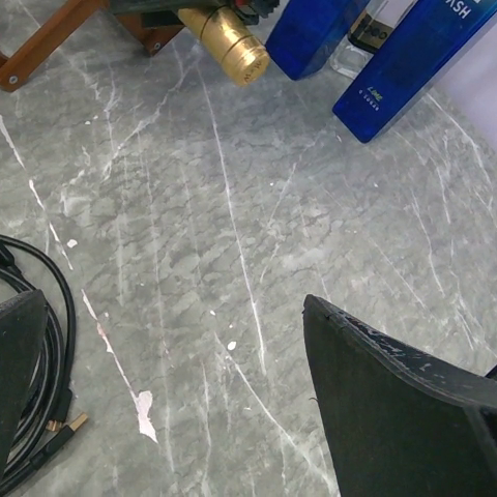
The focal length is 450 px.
Prompt: To get closer to the blue bottle at <440, 25>, which way should the gripper slide sideways in the camera's view, left or right?
Response: Right.

Prompt: Applying a synthetic depth-of-field filter focused right near the lens, which would lose less detail, the blue bottle at <440, 25> or the gold cap at <215, 25>?
Response: The gold cap.

Prompt: To make the blue bottle at <440, 25> bump the gold cap at <215, 25> by a sideways shove, should the shove go leftward or rightward, as the camera sees it?
Response: Leftward.

Prompt: By the rule that equal-sized things look smaller with distance, which of two equal-sized objects at these positions would seem largest, the blue bottle at <440, 25> or the gold cap at <215, 25>?
Response: The gold cap.

